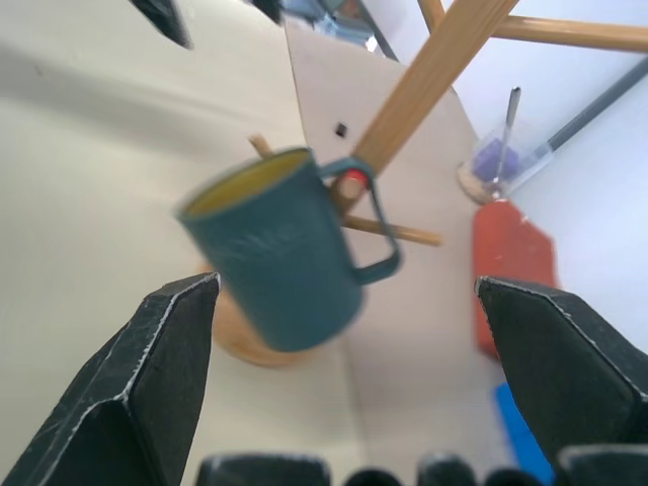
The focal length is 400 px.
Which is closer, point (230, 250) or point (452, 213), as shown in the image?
point (230, 250)

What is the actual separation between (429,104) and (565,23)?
59mm

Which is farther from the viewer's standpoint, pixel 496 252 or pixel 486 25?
pixel 496 252

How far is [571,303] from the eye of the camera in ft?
0.241

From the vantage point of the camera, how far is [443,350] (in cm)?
42.6

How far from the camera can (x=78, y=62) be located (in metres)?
0.403

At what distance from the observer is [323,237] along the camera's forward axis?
0.699 ft

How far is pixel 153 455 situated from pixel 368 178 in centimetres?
18.1

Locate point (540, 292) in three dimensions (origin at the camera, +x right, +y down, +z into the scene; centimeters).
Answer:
(4.3, 1.0, 7.8)

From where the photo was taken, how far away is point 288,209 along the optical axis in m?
0.196

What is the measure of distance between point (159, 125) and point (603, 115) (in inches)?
31.26

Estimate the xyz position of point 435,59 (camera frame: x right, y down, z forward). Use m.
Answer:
(0.052, -0.081, 0.176)

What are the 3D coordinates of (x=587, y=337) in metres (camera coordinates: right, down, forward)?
(0.045, 0.016, 0.066)

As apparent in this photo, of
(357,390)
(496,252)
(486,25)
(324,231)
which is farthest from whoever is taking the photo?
(496,252)

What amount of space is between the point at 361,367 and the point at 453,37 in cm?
27.9

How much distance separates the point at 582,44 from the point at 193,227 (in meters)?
0.186

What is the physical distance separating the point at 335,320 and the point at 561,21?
0.569 ft

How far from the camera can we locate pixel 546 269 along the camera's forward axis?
570 mm

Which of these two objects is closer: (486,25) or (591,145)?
(486,25)

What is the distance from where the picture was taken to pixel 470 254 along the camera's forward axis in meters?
0.565

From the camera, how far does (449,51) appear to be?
172mm

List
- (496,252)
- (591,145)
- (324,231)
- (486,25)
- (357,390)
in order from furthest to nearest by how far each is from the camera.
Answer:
(591,145) > (496,252) > (357,390) > (324,231) > (486,25)

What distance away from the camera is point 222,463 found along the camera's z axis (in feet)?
0.159
